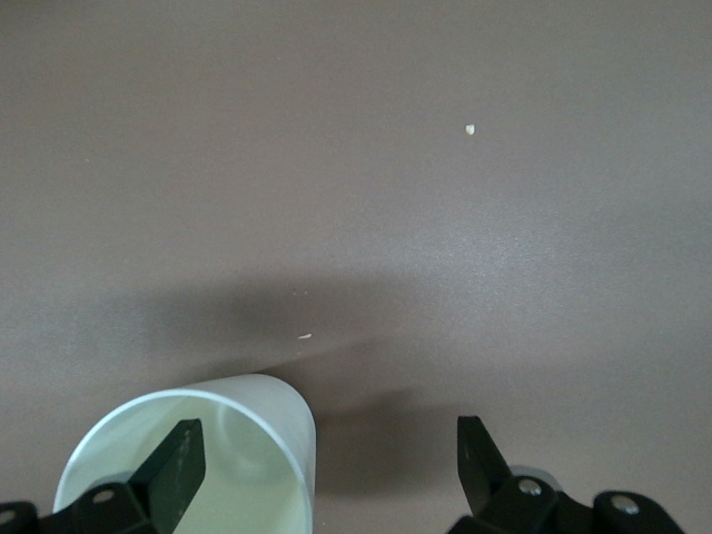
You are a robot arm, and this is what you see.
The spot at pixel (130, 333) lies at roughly 0.212 metres from the camera.
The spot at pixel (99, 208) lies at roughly 0.216 metres from the camera.
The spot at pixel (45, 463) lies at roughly 0.210 metres from the camera.
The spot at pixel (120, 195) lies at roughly 0.215 metres from the camera.
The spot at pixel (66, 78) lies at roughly 0.220 metres from the camera.
